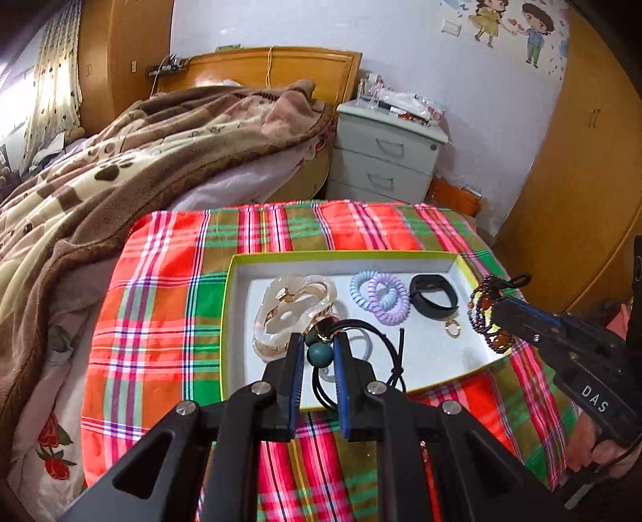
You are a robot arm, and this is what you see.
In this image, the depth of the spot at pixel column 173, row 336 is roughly 20.1 cm.
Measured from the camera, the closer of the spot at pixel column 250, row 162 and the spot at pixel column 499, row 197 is the spot at pixel column 250, row 162.
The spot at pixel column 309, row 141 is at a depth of 70.1 cm.
